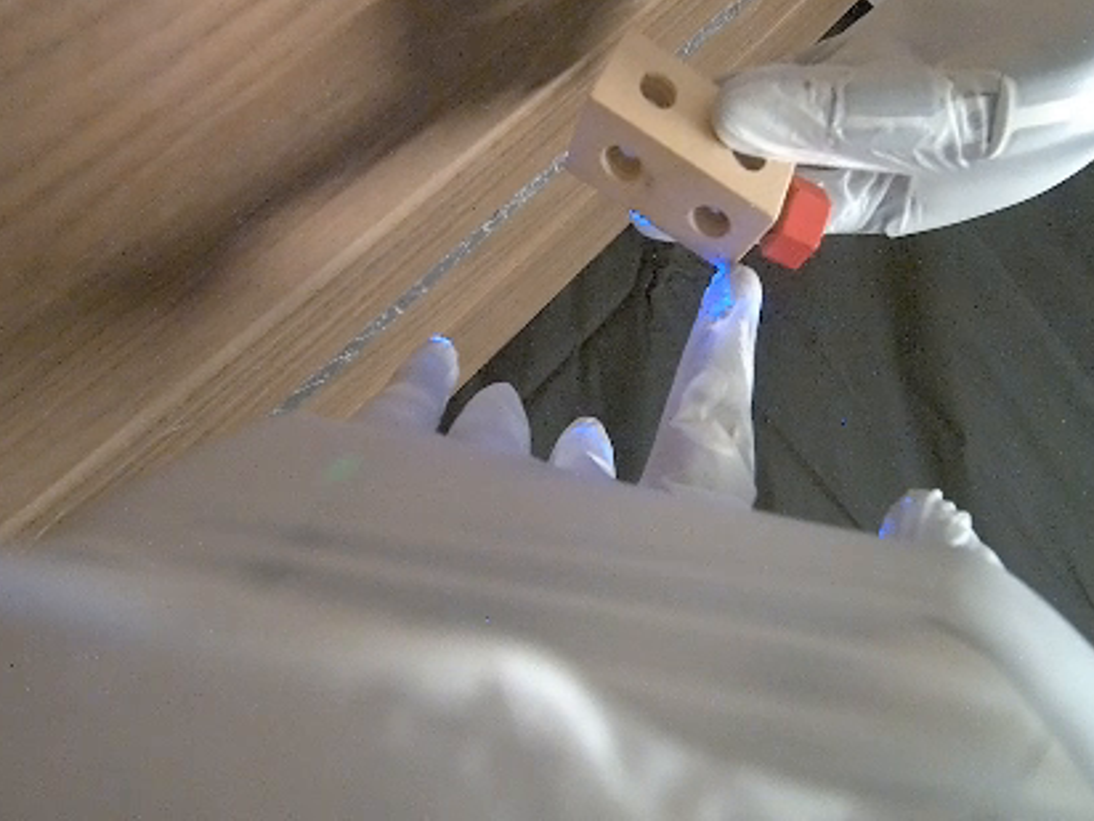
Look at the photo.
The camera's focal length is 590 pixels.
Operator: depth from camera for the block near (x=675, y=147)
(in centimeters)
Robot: 15.6 cm
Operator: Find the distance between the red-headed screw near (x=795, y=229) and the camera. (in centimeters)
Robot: 16.8 cm
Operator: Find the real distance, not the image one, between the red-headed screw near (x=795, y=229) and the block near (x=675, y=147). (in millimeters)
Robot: 41 mm
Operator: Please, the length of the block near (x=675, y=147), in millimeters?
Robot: 57 mm
